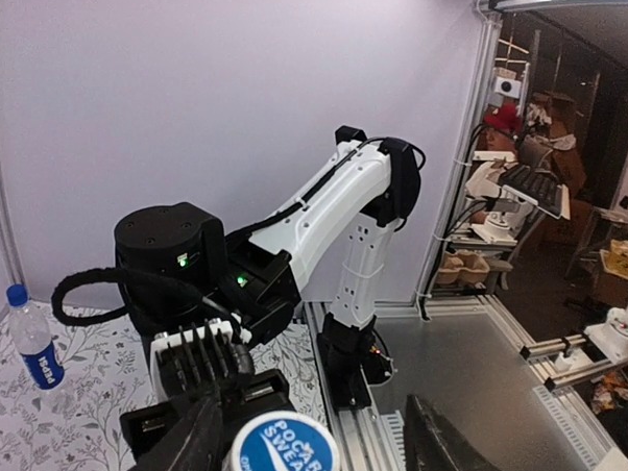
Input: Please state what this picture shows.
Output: The picture shows a black and white robotic arm in front of a pale wall, with a Pepsi bottle to the left and a round white top marked with blue Pocari Sweat lettering in the foreground.
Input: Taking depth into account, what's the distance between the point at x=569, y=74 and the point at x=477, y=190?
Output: Approx. 402.2cm.
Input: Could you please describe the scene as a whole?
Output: A black and white robotic arm stands before a large pale panel, beside a surface with a floral pattern on which a Pepsi bottle rests. In the foreground, a round white top with blue lettering appears between dark gripper fingers. To the right, a metal-framed opening reveals a cluttered area with a keyboard and various other items.
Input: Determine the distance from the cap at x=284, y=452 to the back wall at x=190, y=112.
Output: Approx. 64.0cm.
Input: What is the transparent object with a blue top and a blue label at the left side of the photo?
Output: Bottle
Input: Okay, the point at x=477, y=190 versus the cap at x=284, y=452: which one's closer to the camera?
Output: The cap at x=284, y=452.
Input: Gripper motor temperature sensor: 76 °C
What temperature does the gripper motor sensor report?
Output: 76 °C
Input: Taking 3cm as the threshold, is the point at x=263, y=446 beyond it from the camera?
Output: Yep.
